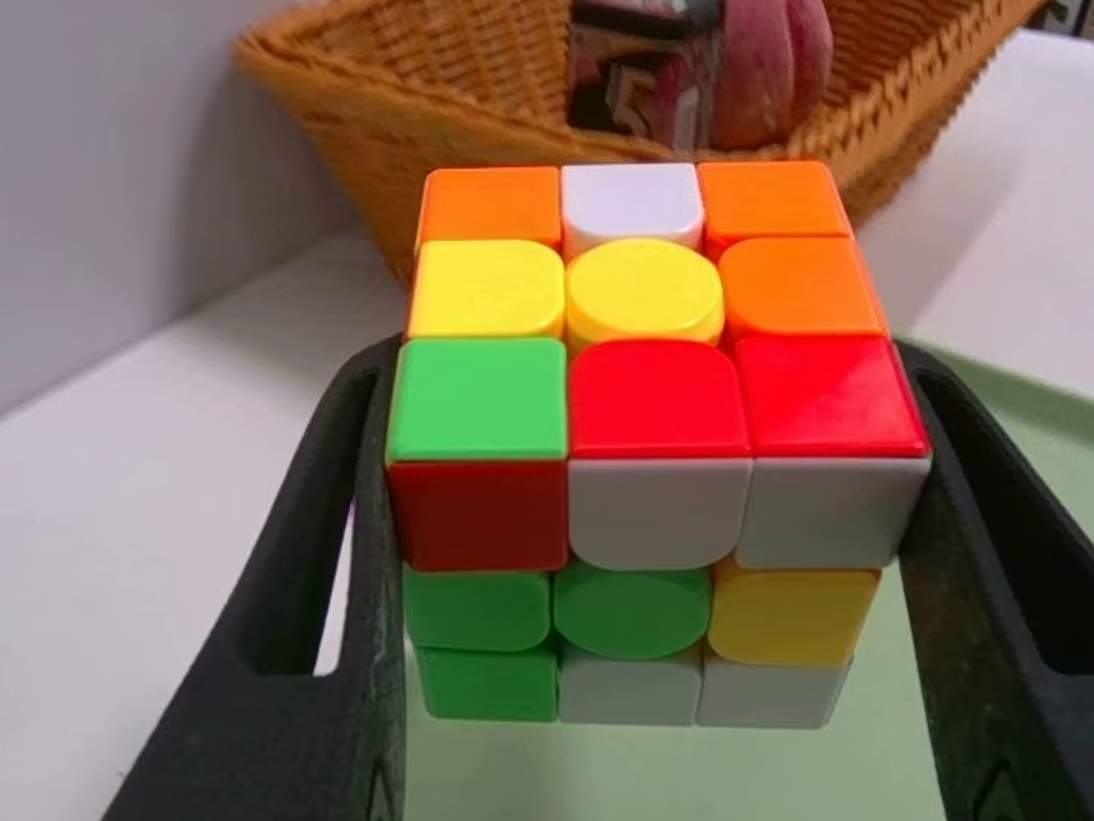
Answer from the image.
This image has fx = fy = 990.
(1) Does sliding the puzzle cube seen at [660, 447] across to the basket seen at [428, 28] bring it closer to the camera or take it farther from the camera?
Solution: farther
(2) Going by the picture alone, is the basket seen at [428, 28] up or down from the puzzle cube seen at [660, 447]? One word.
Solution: up
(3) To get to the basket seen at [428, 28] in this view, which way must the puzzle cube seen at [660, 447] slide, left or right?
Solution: left
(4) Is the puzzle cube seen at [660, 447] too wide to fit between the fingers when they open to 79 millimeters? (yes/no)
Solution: No
